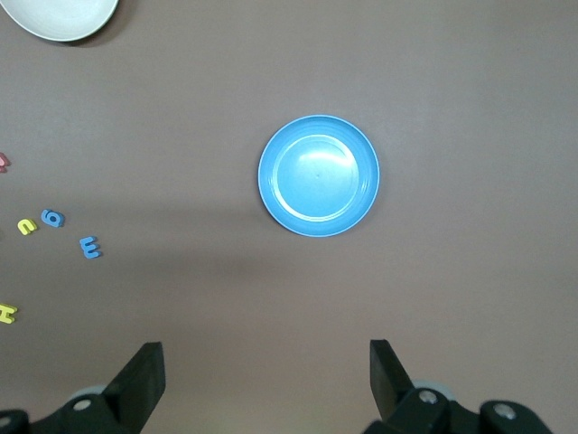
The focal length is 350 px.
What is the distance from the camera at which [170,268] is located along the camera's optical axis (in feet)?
2.020

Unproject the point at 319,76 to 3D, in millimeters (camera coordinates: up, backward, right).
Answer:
(232, -568, 46)

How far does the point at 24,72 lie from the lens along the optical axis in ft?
1.863

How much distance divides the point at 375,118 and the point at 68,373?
721 mm

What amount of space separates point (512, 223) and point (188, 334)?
1.990 ft

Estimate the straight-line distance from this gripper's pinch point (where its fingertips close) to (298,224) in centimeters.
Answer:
42.9

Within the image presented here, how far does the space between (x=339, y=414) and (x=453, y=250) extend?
37.1 cm

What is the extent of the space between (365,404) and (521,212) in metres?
0.447

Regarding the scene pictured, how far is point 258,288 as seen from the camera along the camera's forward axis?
2.035 ft

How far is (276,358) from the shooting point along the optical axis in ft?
2.097

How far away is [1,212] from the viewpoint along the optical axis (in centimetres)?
60.1

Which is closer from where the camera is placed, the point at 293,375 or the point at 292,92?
the point at 292,92

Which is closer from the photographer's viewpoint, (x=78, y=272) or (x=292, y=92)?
(x=292, y=92)

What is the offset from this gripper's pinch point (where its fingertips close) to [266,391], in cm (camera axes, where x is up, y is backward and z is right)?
(-26.2, -48.5, -3.4)

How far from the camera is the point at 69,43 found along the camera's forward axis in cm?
56.2

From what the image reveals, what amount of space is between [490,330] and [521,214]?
0.705 ft

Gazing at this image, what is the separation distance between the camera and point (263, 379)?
64.5cm

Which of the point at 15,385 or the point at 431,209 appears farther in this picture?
the point at 15,385

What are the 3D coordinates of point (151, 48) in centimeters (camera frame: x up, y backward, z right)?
(27.6, -56.3, -22.7)

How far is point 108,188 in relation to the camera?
0.595 m

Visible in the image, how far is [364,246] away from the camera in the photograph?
1.994ft

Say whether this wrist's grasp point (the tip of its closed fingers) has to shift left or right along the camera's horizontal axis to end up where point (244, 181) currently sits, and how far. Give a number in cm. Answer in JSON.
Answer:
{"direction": "left", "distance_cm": 6.8}

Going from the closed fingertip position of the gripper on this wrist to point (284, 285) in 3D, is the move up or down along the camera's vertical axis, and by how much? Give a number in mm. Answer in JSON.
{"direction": "down", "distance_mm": 58}

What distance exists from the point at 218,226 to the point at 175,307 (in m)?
0.169

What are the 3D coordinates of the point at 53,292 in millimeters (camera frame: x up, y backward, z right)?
(-133, -623, -427)
